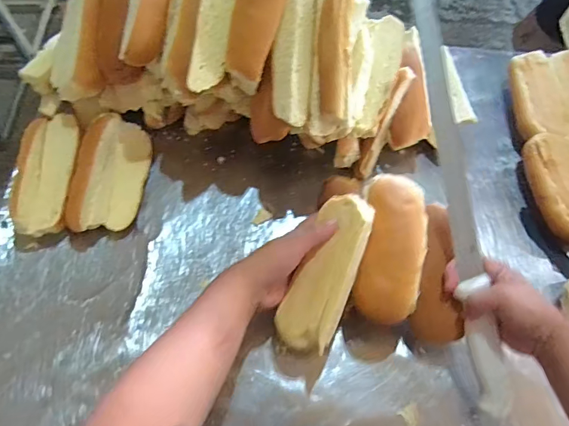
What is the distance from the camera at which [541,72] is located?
598mm

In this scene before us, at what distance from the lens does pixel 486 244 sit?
546mm

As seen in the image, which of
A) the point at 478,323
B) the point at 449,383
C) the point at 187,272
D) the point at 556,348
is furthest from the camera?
the point at 187,272

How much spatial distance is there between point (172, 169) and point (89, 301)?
0.638 feet

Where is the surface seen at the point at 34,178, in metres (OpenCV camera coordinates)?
(-0.305, -0.043, 0.523)

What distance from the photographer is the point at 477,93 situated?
656 millimetres

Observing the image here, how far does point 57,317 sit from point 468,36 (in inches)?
77.34

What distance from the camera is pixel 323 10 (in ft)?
1.45

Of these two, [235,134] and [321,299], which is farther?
[235,134]

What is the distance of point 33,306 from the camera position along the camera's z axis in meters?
0.50

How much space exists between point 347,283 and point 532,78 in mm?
436

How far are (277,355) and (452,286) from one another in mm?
199

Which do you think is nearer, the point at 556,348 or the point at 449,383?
the point at 556,348

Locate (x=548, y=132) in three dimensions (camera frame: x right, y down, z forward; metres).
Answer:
(0.351, -0.108, 0.555)

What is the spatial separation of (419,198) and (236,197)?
0.24m

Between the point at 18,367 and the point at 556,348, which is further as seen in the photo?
the point at 18,367

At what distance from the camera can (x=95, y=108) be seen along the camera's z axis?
1.868 ft

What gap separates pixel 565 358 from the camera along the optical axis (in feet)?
1.21

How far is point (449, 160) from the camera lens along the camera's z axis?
42.1 cm

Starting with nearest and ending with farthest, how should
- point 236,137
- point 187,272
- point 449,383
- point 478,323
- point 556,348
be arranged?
point 556,348, point 478,323, point 449,383, point 187,272, point 236,137

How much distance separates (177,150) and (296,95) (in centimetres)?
22.3

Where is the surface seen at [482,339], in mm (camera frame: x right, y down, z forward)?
(198, 127, 426)

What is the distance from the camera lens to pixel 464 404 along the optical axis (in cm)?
45.9
